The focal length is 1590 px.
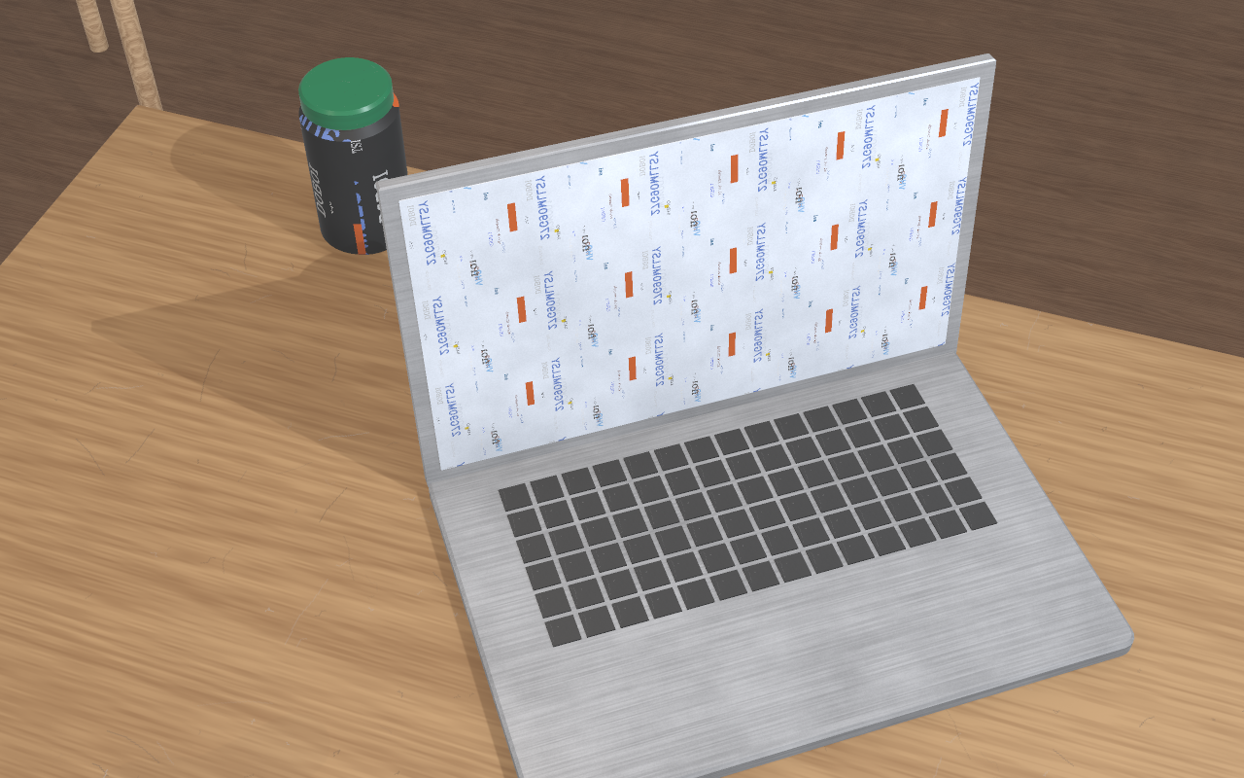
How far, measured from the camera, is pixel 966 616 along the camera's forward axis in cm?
86.4

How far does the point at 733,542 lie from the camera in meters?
0.90

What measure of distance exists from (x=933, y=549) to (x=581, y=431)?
8.38 inches

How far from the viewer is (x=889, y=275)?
36.75 inches

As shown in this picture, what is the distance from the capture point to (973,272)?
2.16 metres

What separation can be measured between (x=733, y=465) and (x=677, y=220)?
0.520 feet

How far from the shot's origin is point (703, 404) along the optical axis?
3.125ft

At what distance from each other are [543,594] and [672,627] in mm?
73

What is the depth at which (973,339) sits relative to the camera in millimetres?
1017

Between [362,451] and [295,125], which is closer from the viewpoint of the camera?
[362,451]

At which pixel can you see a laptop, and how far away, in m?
(729,433), 0.948 m

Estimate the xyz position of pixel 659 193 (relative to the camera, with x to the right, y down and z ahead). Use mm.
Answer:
(20, -103, 841)

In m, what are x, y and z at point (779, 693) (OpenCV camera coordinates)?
(0.082, 0.159, 0.832)

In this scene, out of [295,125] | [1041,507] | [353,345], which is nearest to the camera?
[1041,507]

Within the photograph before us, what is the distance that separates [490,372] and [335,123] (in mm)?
209

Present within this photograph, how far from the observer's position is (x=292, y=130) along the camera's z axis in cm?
235.5

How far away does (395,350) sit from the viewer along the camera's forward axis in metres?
1.01

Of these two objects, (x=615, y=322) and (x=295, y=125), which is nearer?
(x=615, y=322)
